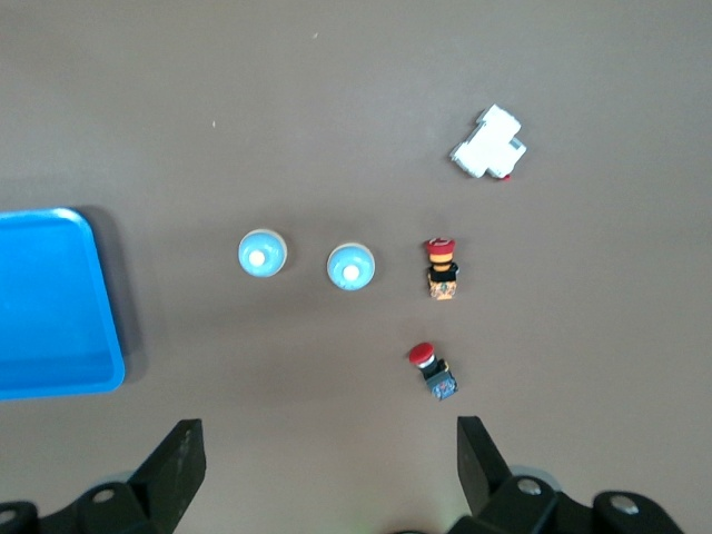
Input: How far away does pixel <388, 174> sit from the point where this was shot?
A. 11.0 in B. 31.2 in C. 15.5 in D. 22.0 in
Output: D.
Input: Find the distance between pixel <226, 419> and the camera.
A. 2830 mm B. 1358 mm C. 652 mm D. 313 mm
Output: C.
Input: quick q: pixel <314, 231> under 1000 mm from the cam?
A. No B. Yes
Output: B.
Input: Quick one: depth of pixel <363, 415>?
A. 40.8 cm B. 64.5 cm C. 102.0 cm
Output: B.
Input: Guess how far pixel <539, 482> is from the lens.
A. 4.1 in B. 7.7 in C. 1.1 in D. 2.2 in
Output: A.
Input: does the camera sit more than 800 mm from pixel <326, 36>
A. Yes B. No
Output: B.
